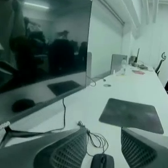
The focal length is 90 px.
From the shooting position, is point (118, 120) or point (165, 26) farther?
point (165, 26)

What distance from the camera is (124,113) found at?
35.0 cm

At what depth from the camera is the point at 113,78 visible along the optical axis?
87.0 centimetres

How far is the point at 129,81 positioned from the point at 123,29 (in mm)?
1638

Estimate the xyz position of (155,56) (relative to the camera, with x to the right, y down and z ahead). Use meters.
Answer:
(2.132, -0.858, 2.052)

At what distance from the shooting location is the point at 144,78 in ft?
2.975

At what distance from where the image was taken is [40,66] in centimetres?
21.0

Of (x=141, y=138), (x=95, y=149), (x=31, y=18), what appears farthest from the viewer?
(x=95, y=149)

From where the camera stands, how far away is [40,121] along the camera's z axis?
32.2 cm

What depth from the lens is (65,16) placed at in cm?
21.4

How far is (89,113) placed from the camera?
368 mm

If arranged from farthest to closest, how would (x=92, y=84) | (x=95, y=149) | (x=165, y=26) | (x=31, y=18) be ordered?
(x=165, y=26) → (x=92, y=84) → (x=95, y=149) → (x=31, y=18)

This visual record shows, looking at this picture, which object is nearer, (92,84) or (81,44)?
(81,44)

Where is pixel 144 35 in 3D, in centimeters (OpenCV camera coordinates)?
(179.2, -151.7, 211.8)

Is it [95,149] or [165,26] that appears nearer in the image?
[95,149]

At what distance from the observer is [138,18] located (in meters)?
1.656

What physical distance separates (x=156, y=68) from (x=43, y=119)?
99.35 inches

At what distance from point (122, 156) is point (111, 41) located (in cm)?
161.2

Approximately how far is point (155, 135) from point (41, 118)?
1.241 feet

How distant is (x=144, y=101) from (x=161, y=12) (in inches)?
124.47

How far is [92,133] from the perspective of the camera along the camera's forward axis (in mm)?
270

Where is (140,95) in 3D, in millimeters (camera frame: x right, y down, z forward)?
(377, 77, 511)

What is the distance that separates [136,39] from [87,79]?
2.694m
